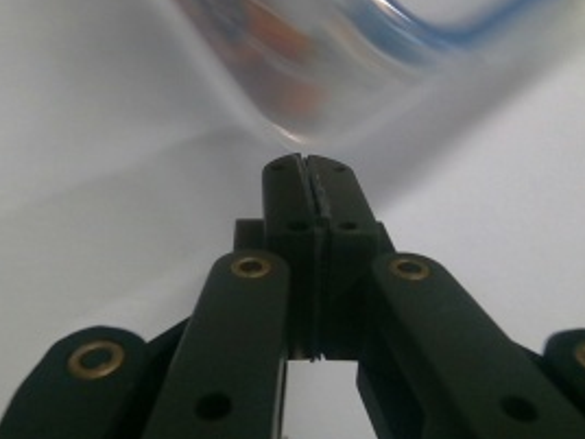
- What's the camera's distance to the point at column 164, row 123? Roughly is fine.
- approximately 13 centimetres
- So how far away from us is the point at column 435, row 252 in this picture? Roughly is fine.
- approximately 16 centimetres
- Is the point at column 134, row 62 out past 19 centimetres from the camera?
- no
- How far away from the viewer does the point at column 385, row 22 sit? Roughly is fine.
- approximately 18 centimetres
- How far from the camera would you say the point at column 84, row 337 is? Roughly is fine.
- approximately 6 centimetres
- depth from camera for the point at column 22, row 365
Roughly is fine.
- approximately 11 centimetres
